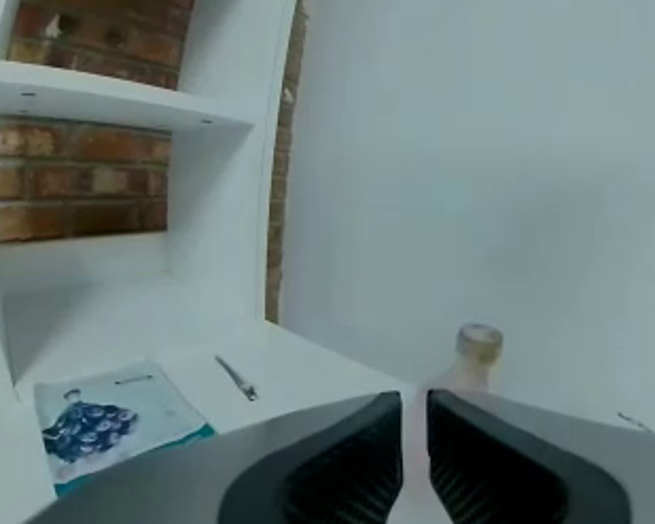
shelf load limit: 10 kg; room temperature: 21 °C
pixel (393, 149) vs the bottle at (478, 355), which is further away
Pixel (393, 149).

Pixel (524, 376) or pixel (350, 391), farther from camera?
Pixel (524, 376).

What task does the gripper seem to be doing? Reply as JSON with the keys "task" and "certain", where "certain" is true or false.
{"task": "reaching towards an object on a white surface", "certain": false}

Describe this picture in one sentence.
A dark-tipped gripper is over a white surface holding a bottle-like object, a slim utensil-like item and a cloth or sheet with a dark blue print, beside white shelving backed by brick.

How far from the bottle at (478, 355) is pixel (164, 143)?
605mm.

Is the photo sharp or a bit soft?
It is a bit soft, with fine details blurred.

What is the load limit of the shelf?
10 kg

